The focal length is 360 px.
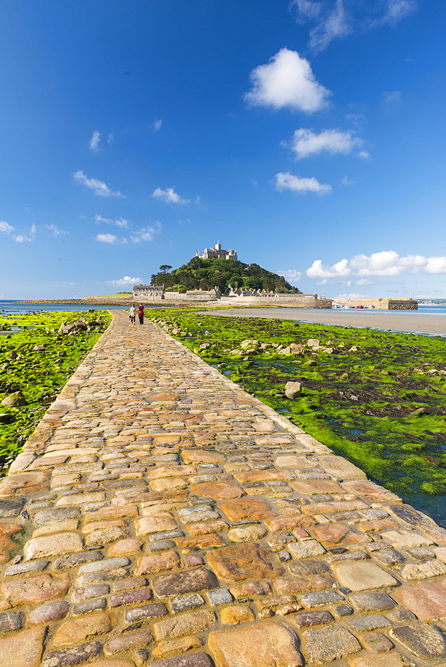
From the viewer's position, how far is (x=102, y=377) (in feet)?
29.3

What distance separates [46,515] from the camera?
10.7 ft

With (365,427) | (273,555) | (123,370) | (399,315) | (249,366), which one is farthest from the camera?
(399,315)

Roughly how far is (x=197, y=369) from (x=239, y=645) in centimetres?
849

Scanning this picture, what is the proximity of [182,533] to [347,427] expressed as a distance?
423cm

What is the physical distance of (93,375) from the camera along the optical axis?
362 inches

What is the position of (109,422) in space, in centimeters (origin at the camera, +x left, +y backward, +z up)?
(184, -579, -144)

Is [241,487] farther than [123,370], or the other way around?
[123,370]

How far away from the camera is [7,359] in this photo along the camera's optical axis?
12578 mm

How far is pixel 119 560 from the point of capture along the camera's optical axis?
270 cm

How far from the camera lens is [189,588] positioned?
2438mm

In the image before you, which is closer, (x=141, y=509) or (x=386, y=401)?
(x=141, y=509)

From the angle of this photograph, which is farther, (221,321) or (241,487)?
(221,321)

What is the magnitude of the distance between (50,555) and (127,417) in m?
3.32

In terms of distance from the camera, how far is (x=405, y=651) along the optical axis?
205cm

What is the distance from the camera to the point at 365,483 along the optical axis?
4156 millimetres

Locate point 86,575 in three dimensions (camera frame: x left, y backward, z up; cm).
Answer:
(97, -256, -172)

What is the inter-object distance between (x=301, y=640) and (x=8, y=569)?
2.07m

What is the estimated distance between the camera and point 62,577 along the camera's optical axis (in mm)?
2543

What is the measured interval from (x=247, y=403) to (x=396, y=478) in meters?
3.21

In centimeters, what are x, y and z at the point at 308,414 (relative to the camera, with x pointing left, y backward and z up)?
(-167, -704, -159)

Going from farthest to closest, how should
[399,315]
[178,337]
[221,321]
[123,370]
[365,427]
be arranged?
1. [399,315]
2. [221,321]
3. [178,337]
4. [123,370]
5. [365,427]

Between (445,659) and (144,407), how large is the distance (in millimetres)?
5409
